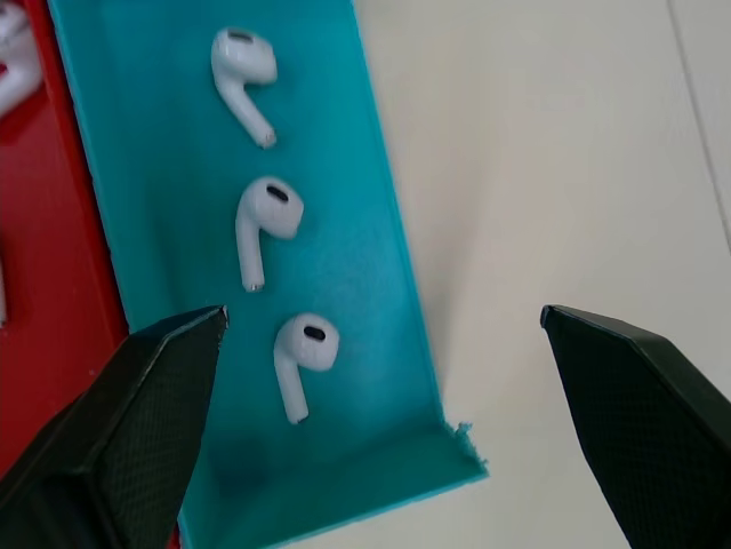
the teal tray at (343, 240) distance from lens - 15.7 cm
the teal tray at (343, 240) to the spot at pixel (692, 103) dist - 16.1 cm
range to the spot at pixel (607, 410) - 7.6 cm
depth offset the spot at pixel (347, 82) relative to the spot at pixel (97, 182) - 5.6 cm
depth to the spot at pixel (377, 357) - 16.0 cm
